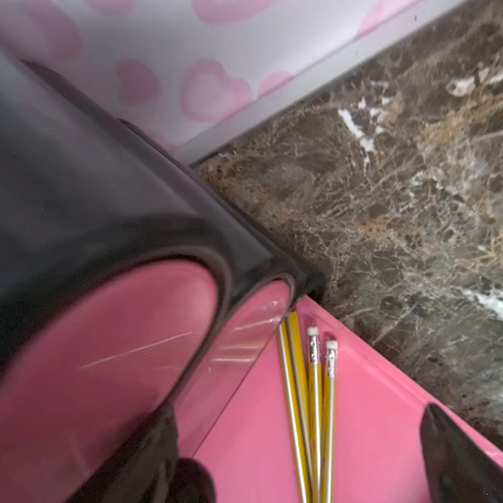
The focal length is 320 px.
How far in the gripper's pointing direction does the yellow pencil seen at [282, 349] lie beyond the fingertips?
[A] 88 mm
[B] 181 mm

A

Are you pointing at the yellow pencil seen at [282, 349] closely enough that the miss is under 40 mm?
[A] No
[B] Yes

A

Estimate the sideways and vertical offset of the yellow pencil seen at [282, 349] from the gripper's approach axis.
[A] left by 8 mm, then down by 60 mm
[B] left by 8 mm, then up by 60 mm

A

